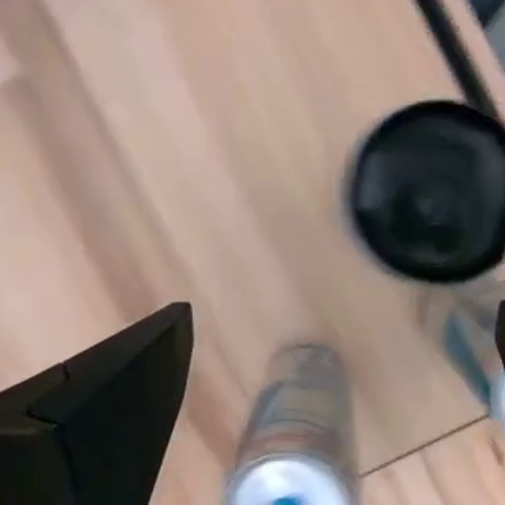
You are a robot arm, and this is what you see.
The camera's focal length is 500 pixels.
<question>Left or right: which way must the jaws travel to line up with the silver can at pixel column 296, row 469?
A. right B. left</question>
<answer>B</answer>
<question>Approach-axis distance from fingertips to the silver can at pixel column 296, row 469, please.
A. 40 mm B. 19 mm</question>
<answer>A</answer>
